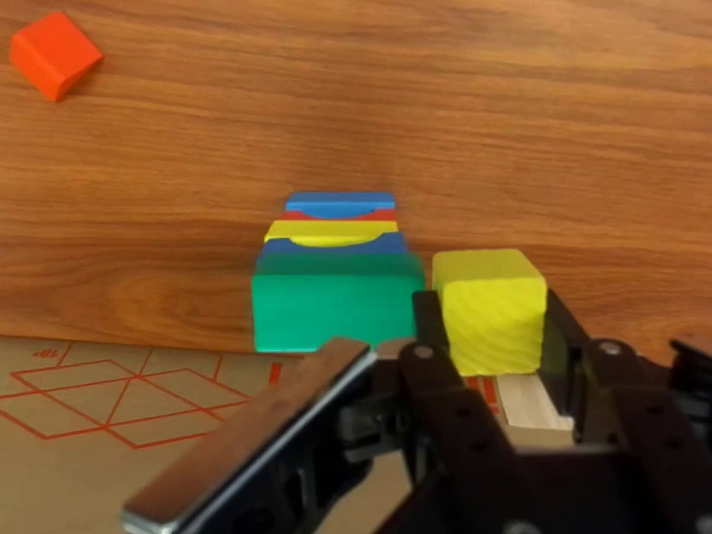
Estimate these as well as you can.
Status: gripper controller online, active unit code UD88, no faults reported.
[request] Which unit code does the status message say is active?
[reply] The active unit code is UD88.
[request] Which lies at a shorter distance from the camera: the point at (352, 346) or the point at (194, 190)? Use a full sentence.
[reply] Looking at the point at (352, 346) and the point at (194, 190), the camera sits closer to the point at (352, 346).
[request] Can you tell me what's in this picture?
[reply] A black gripper holds a yellow block beside a stack of colourful blocks on a wood-grain surface, with an orange-red block off on its own and brown material with red lines printed on it below.
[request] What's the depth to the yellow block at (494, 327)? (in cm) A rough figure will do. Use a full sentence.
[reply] Relative to the camera, the yellow block at (494, 327) sits at a depth of 16 centimetres.
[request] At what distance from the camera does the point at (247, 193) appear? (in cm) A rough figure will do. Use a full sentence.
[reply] The point at (247, 193) appears at a camera distance of 33 centimetres.
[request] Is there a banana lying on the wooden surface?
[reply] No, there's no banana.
